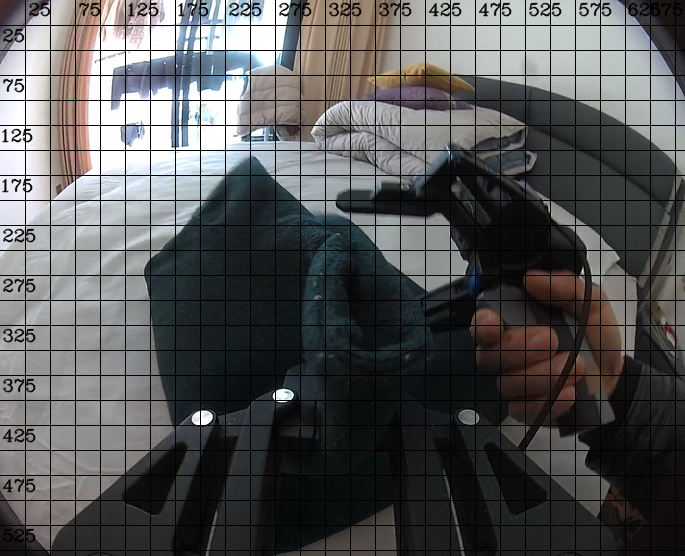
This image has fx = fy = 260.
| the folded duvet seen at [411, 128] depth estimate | 83.2 centimeters |
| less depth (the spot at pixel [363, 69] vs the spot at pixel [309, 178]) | the spot at pixel [309, 178] |
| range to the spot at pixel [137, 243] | 34.9 centimeters |
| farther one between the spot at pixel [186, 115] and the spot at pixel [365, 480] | the spot at pixel [186, 115] |
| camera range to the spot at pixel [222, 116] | 252.1 centimeters |
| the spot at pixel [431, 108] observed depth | 87.5 centimeters |
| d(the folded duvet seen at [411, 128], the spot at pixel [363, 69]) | 166.4 centimeters |
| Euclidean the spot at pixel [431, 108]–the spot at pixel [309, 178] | 62.9 centimeters |
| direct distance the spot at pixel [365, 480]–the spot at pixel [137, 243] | 45.0 centimeters |
